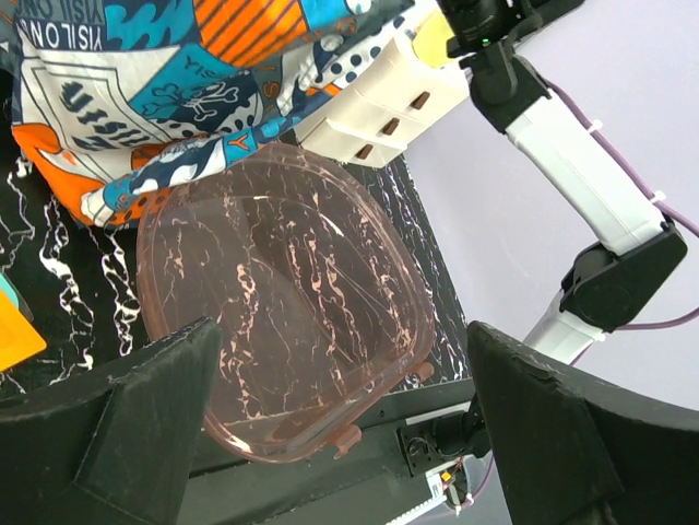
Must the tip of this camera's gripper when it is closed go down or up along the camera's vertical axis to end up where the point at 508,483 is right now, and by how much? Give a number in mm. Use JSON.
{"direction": "down", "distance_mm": 37}

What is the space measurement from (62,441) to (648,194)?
0.516 metres

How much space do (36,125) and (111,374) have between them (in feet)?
1.347

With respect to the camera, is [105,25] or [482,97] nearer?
[105,25]

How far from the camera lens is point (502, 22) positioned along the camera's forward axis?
1.338 ft

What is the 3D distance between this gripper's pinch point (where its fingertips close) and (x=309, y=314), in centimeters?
48.7

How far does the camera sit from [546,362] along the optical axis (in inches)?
4.02

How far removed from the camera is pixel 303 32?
1.038ft

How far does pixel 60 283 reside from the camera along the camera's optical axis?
1.353 feet

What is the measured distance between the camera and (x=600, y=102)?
87.4 centimetres

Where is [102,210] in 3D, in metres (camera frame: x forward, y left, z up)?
(0.407, 0.240, 0.054)

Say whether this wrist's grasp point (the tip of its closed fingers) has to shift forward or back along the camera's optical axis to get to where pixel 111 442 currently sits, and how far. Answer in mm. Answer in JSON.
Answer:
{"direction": "back", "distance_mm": 72}

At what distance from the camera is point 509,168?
992 mm

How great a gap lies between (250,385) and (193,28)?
0.374 meters

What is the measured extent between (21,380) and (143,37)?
0.980 ft

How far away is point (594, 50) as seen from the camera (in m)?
0.889

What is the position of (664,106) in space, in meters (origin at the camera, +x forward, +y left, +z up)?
(0.796, -0.594, 0.302)

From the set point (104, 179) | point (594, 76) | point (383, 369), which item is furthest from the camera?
point (594, 76)

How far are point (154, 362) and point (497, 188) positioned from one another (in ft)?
3.326

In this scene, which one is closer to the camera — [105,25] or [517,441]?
[517,441]

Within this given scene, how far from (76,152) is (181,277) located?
171 mm

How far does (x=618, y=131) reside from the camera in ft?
2.775

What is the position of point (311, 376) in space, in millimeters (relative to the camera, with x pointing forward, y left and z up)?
(581, 54, -150)

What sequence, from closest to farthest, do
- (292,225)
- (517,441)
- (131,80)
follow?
(517,441)
(131,80)
(292,225)

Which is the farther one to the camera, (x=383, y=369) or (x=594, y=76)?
(x=594, y=76)

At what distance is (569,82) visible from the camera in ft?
3.011

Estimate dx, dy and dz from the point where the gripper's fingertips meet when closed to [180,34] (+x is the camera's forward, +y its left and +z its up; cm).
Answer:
(16.6, 12.5, 19.3)
